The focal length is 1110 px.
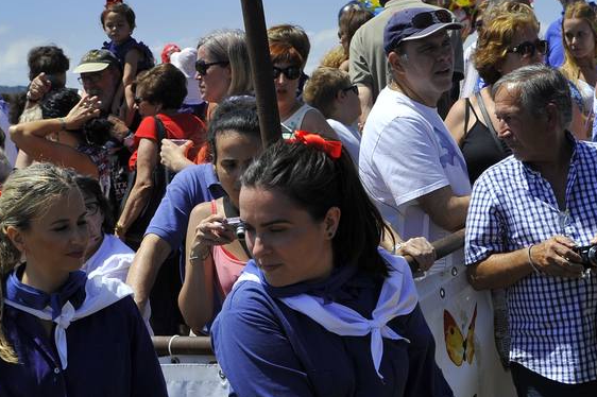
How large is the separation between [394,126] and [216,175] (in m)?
0.88

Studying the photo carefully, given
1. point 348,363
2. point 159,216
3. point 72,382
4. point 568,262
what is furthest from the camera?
point 159,216

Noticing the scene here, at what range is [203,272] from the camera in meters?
4.52

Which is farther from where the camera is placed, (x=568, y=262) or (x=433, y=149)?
(x=433, y=149)

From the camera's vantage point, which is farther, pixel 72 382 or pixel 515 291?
pixel 515 291

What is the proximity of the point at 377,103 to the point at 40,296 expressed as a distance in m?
2.32

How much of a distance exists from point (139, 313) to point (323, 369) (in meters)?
1.06

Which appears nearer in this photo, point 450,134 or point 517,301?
point 517,301

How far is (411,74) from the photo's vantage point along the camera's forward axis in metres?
5.13

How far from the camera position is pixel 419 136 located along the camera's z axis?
497 cm

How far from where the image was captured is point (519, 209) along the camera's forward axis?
4324mm

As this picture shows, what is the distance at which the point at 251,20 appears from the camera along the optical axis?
348cm

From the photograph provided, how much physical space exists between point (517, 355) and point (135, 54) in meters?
6.26

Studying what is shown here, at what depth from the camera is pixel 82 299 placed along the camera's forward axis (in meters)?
3.34

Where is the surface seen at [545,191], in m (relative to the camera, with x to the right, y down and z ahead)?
(0.95, -0.03, 4.29)

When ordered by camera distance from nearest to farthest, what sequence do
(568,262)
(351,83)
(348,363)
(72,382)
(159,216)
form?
1. (348,363)
2. (72,382)
3. (568,262)
4. (159,216)
5. (351,83)

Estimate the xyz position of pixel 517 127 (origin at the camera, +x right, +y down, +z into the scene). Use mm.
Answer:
(827, -265, 4204)

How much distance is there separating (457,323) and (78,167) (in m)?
2.90

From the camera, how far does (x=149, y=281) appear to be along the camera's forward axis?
469 cm

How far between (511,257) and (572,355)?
44 cm

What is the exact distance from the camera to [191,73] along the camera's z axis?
8404mm

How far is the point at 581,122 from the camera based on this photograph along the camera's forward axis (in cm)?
657

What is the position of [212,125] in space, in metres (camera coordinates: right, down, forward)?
(-0.34, -0.29, 4.46)
